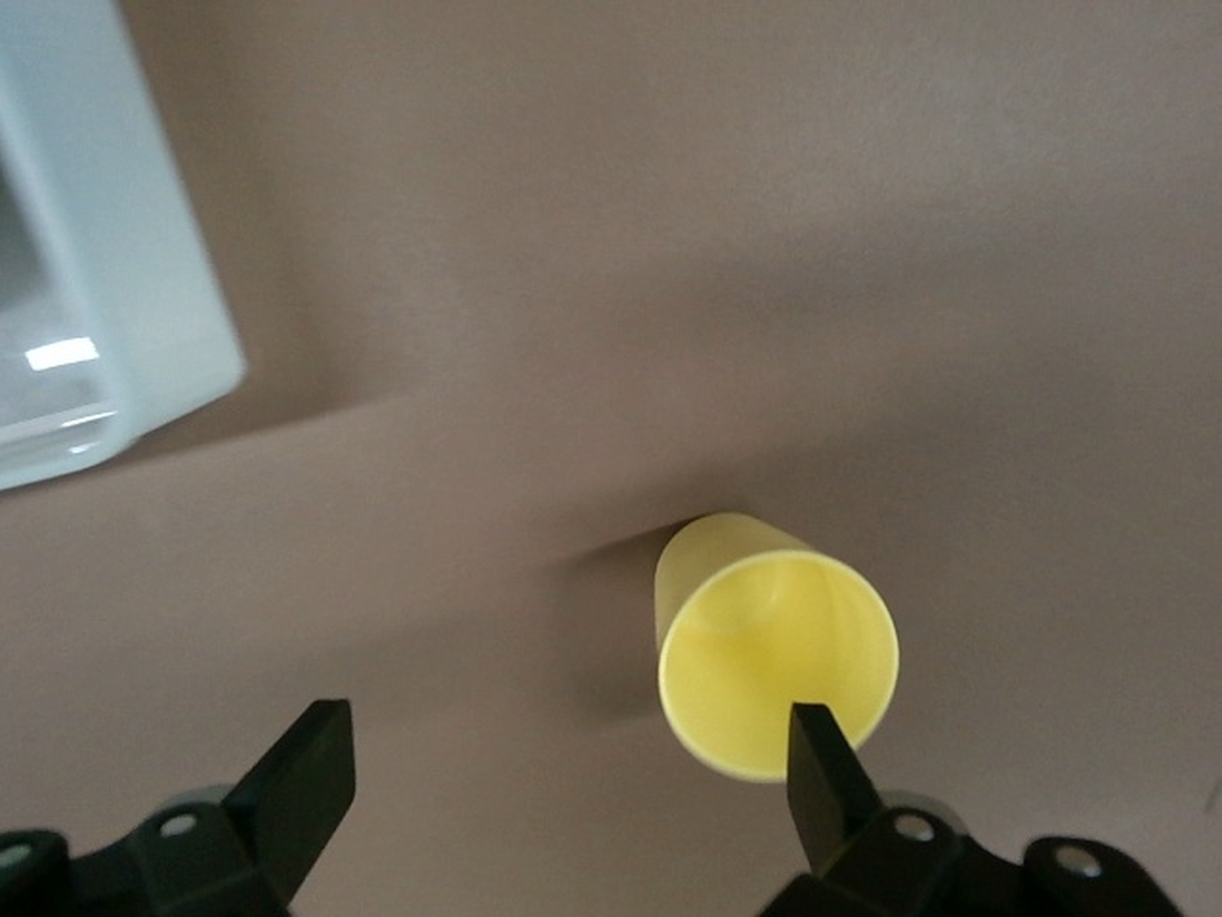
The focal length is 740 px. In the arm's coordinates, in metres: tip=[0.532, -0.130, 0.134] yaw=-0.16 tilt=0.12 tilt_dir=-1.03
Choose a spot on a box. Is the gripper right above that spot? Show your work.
Box: at (96, 308)
Going straight down, the gripper lands at: (566, 561)
Gap right in the picture ≈ -0.112 m
Gap up in the picture ≈ 0.098 m
Picture right, in the arm's axes = (cos(yaw), sin(yaw)) = (cos(-0.16), sin(-0.16)) = (0.987, -0.159)
Picture up, in the arm's axes = (-sin(yaw), cos(yaw)) = (0.159, 0.987)
Move = gap right * picture right + gap up * picture up = -0.112 * (0.987, -0.159) + 0.098 * (0.159, 0.987) = (-0.095, 0.115) m
New position = tip + move = (0.532, -0.130) + (-0.095, 0.115) = (0.437, -0.015) m
Distance to move = sqrt((-0.095)^2 + 0.115^2) = 0.149 m
Lined up (within 0.02 m)? 0.149 >= 0.02, so no
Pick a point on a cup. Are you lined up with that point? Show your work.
Cup: at (774, 656)
Going straight down, the gripper lands at: (566, 561)
Gap right in the picture ≈ 0.079 m
Gap up in the picture ≈ -0.032 m
Picture right, in the arm's axes = (cos(yaw), sin(yaw)) = (cos(-0.16), sin(-0.16)) = (0.987, -0.159)
Picture up, in the arm's axes = (-sin(yaw), cos(yaw)) = (0.159, 0.987)
Move = gap right * picture right + gap up * picture up = 0.079 * (0.987, -0.159) + (-0.032) * (0.159, 0.987) = (0.073, -0.044) m
New position = tip + move = (0.532, -0.130) + (0.073, -0.044) = (0.605, -0.174) m
Distance to move = sqrt(0.073^2 + (-0.044)^2) = 0.085 m
Lined up (within 0.02 m)? 0.085 >= 0.02, so no
